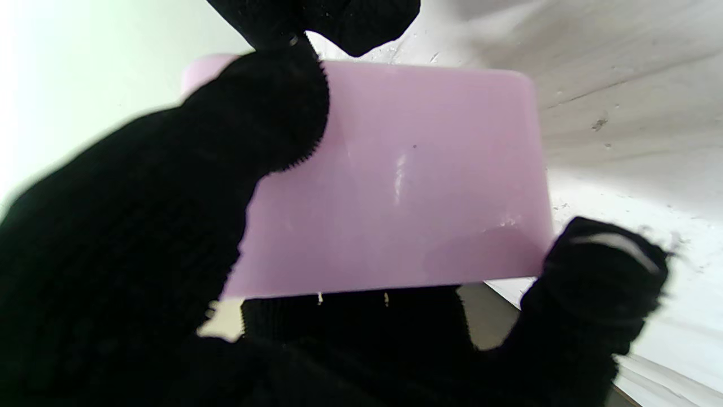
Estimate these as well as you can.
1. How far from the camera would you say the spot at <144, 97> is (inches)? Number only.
28.6
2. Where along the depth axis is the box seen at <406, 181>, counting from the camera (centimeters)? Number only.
9.6
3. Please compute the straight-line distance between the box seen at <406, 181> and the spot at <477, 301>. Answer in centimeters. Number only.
42.9
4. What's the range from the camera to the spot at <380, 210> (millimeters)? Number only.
96
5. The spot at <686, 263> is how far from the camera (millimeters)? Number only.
177
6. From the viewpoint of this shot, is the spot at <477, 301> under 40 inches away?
yes
